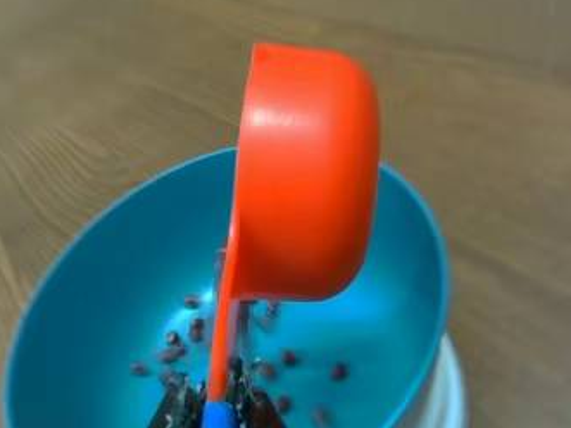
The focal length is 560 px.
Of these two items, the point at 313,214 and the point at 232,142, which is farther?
the point at 232,142

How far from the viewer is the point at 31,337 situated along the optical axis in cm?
22.0

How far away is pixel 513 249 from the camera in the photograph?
30.9cm

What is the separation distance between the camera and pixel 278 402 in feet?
0.76

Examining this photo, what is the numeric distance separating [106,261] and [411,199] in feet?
0.47

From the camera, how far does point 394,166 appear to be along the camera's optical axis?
0.39 m

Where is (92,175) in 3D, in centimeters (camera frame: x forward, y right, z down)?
(49.1, -17.4, -3.5)

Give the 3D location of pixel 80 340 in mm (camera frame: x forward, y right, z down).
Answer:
(241, -91, 56)

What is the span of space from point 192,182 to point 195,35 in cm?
43.5

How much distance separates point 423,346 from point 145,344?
13.0 cm

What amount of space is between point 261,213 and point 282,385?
0.16m

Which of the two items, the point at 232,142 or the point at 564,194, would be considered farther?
the point at 232,142

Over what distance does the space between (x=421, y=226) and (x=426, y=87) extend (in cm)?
26.5

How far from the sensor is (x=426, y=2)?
462 mm

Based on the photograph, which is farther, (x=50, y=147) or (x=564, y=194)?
(x=50, y=147)

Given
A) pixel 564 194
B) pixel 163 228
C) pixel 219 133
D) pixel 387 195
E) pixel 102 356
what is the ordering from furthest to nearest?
pixel 219 133 → pixel 564 194 → pixel 163 228 → pixel 102 356 → pixel 387 195

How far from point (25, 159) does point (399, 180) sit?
465 millimetres

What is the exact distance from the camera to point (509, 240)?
0.31 metres

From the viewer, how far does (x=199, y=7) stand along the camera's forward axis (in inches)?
28.19

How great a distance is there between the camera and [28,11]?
32.66 inches

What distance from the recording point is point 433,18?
46.6cm

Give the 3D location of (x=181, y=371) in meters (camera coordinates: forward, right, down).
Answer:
(0.256, -0.048, 0.073)

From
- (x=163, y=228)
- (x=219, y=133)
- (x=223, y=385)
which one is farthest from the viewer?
(x=219, y=133)
